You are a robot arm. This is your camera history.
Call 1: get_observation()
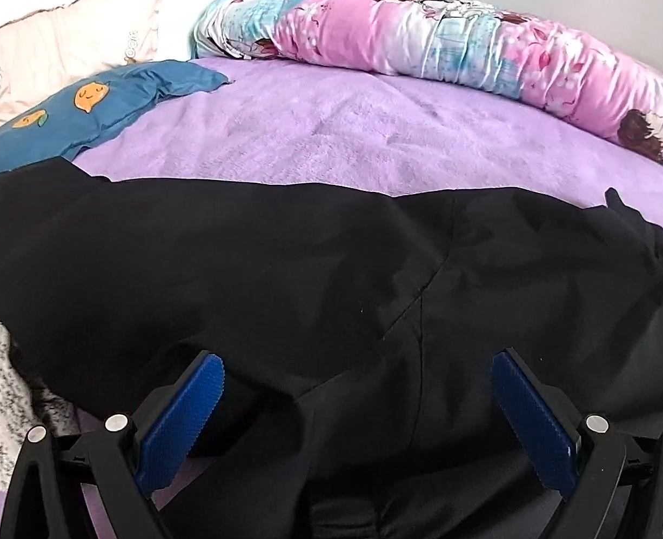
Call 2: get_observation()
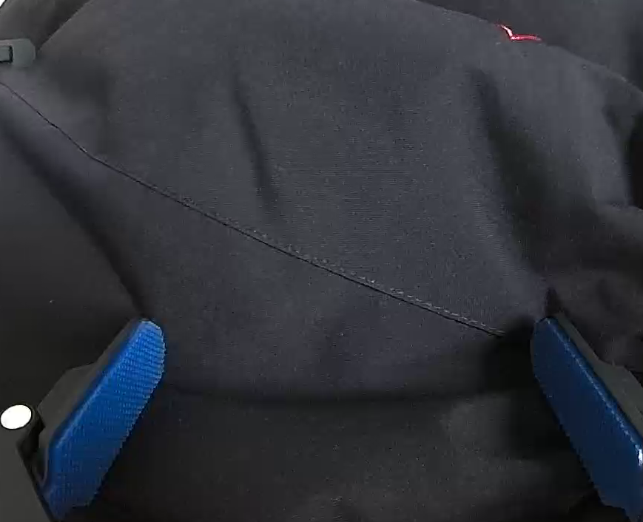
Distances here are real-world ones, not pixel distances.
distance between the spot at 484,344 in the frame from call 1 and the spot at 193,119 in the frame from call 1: 54 centimetres
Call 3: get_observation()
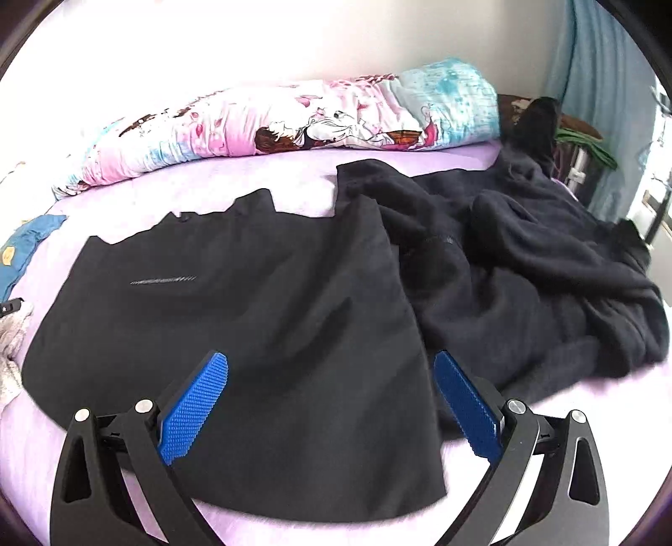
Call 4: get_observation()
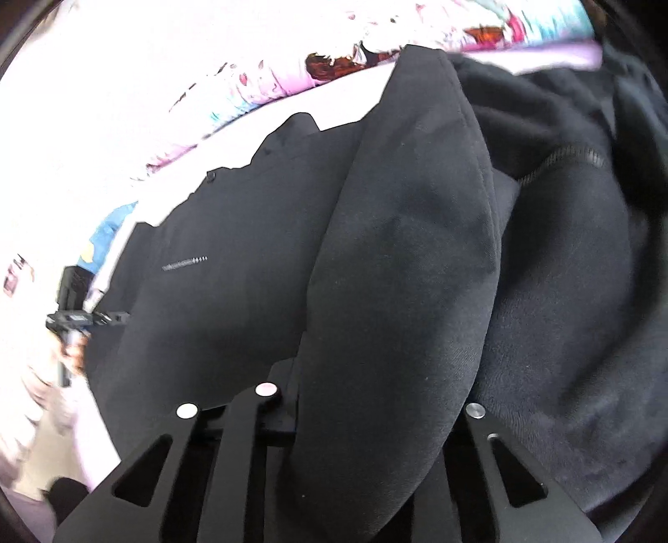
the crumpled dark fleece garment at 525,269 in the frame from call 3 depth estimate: 27 centimetres
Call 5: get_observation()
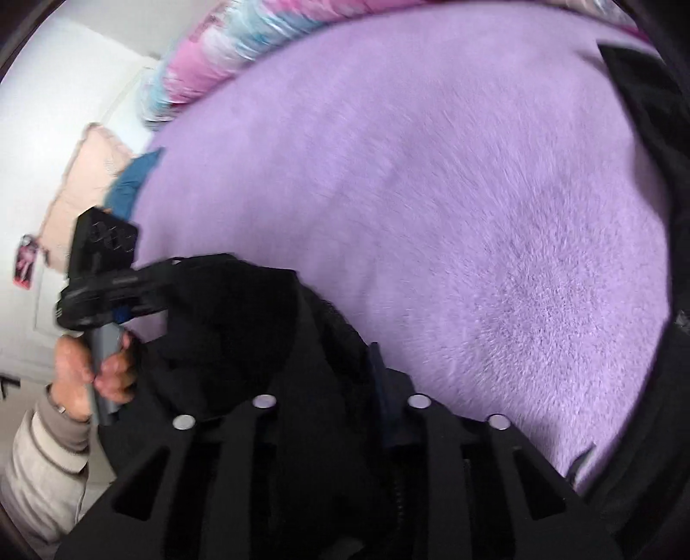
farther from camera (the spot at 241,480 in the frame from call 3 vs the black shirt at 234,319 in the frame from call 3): The black shirt at 234,319 in the frame from call 3
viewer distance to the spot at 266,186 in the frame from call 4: 21 centimetres
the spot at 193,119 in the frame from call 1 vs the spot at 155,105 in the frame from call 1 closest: The spot at 193,119 in the frame from call 1
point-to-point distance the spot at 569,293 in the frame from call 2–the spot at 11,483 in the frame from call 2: 12 centimetres
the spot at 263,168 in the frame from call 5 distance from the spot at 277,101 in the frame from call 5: 14 centimetres
